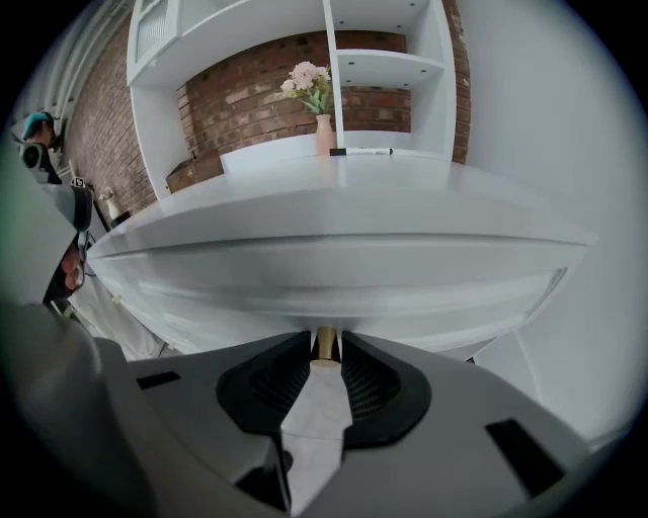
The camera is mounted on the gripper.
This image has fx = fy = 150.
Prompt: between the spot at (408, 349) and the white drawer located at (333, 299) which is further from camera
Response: The white drawer located at (333, 299).

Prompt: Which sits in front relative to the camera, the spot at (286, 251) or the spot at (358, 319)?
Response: The spot at (286, 251).

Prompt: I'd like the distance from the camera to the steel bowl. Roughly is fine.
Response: Not in the image.

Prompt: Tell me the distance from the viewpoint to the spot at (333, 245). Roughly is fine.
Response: 7cm.

